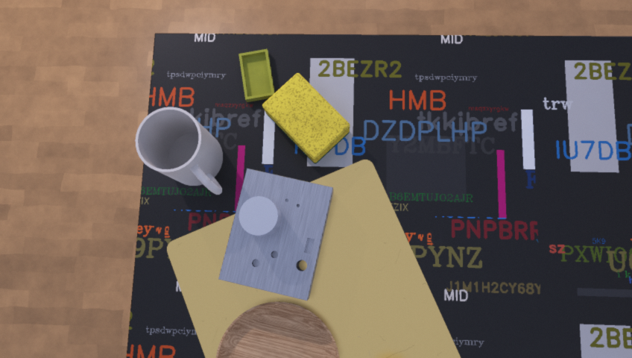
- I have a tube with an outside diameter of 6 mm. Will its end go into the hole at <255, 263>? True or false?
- True
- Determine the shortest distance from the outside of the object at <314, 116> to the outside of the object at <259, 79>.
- Approximately 7 mm
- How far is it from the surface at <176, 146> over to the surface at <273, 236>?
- Approximately 193 mm
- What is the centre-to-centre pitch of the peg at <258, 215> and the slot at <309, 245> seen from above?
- Approximately 67 mm
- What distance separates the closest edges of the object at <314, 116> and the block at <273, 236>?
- Approximately 32 mm
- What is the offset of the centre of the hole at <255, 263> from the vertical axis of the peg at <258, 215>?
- Approximately 56 mm
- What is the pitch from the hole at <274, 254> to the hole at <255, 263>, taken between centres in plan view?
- Approximately 25 mm
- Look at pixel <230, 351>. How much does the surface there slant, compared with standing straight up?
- Approximately 73 deg
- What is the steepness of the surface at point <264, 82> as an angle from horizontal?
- Approximately 0 deg
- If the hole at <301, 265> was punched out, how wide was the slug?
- Approximately 14 mm
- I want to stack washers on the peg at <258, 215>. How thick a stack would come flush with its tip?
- Approximately 38 mm
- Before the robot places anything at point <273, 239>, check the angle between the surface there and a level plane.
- Approximately 1 deg
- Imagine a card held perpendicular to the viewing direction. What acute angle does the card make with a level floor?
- Approximately 10 deg
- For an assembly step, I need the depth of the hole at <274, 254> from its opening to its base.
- Approximately 11 mm
